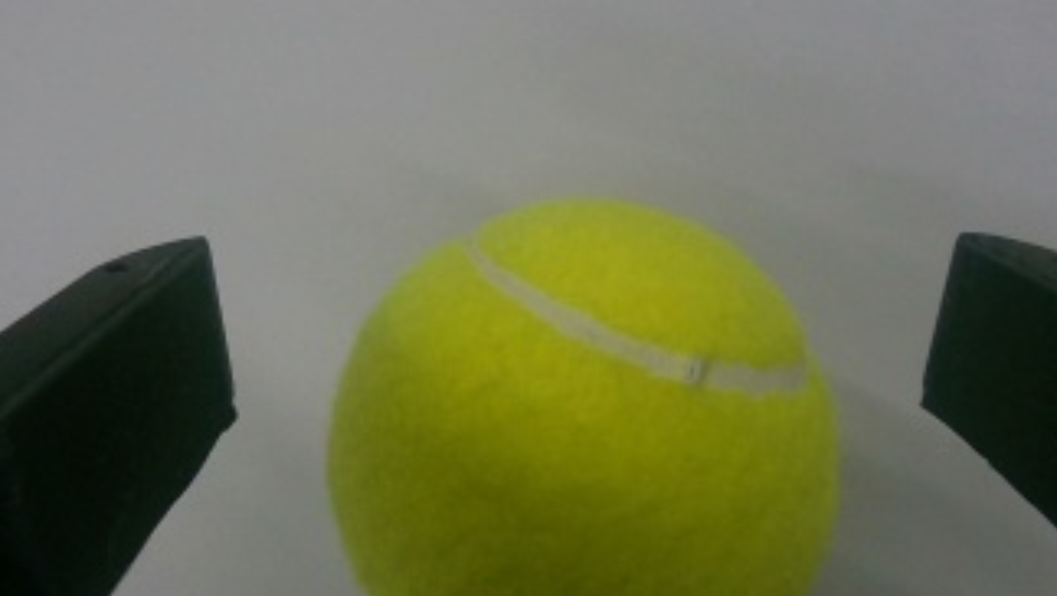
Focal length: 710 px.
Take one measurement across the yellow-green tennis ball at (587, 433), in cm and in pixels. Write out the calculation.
Physical size ≈ 5.9 cm
Opposite edges: (332, 433), (832, 433)
Apparent size = 832 − 332 = 500 px
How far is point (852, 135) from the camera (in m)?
0.14
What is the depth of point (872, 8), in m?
0.15
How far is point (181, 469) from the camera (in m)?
0.08
